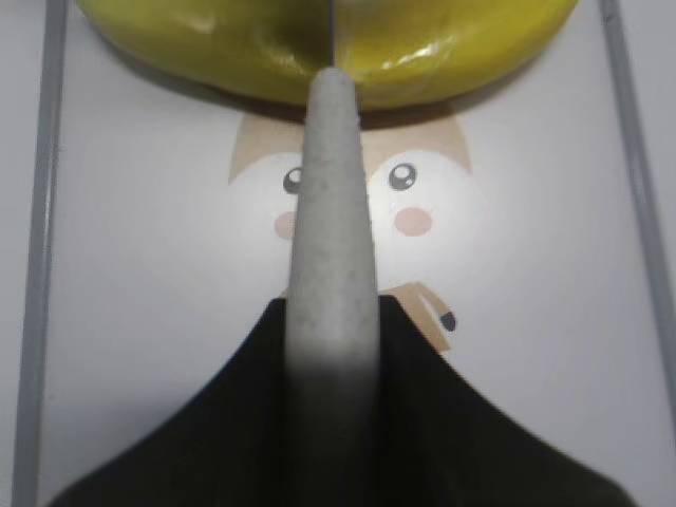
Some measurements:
the handle at [336, 210] distance from viewpoint ... 10.1 cm
the banana at [423, 41] distance from viewpoint ... 16.7 cm
the point at [205, 64] distance from viewpoint ... 17.4 cm
the point at [531, 246] distance from viewpoint ... 18.4 cm
the point at [288, 483] distance from viewpoint ... 8.7 cm
the point at [116, 153] distance from viewpoint ... 19.3 cm
true distance the handle at [336, 210] to the banana at [423, 41] ... 9.2 cm
viewer distance to the point at [652, 404] ... 17.3 cm
